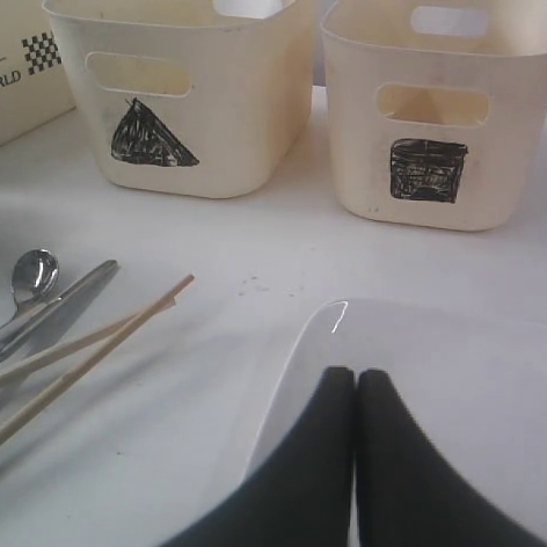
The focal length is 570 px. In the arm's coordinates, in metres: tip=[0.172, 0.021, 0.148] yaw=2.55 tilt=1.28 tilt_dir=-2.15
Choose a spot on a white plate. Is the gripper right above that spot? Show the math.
White plate: pixel (508, 406)
Going straight down, the gripper lands: below the picture
Gap right in the picture ≈ 0.086 m
Gap up in the picture ≈ 0.132 m
Picture right, in the arm's axes = (cos(yaw), sin(yaw)) = (cos(2.55), sin(2.55)) = (-0.830, 0.558)
Picture up, in the arm's axes = (-sin(yaw), cos(yaw)) = (-0.558, -0.830)
Move = gap right × picture right + gap up × picture up = 0.086 × (-0.830, 0.558) + 0.132 × (-0.558, -0.830) = (-0.145, -0.062) m
Goal = tip + move = (0.172, 0.021) + (-0.145, -0.062) = (0.027, -0.041) m
Distance to move = √((-0.145)² + (-0.062)²) = 0.158 m
Lined up (within 0.02 m)? 0.158 ≥ 0.02, so no
